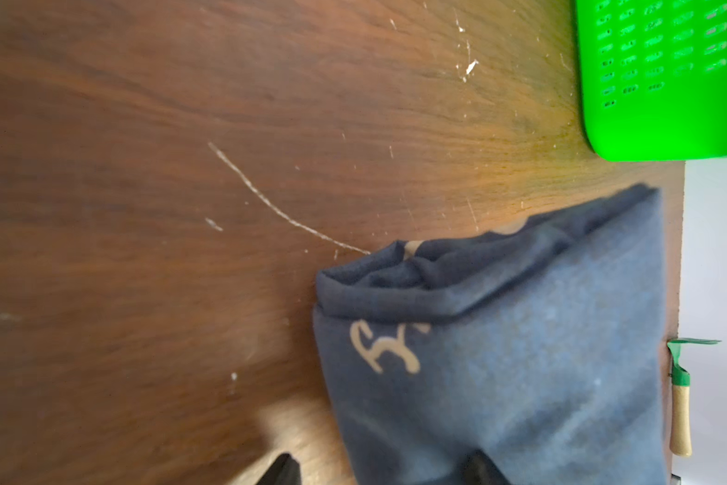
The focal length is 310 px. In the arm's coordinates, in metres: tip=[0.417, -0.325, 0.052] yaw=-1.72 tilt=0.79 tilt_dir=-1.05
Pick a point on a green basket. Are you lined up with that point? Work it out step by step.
Green basket: pixel (703, 124)
Going straight down, the gripper lands at: (377, 446)
Error right in the image ≈ 0.205 m
Error up in the image ≈ 0.129 m
Image right, in the arm's axes = (cos(yaw), sin(yaw)) = (cos(-1.72), sin(-1.72)) = (-0.149, -0.989)
Image up, in the arm's axes = (-sin(yaw), cos(yaw)) = (0.989, -0.149)
Move = error right · image right + error up · image up = 0.205 · (-0.149, -0.989) + 0.129 · (0.989, -0.149) = (0.097, -0.222) m
Goal = tip + move = (0.417, -0.325) + (0.097, -0.222) = (0.514, -0.547) m
Distance to move = √(0.097² + (-0.222)²) = 0.242 m
Lined up (within 0.02 m)? 0.242 ≥ 0.02, so no
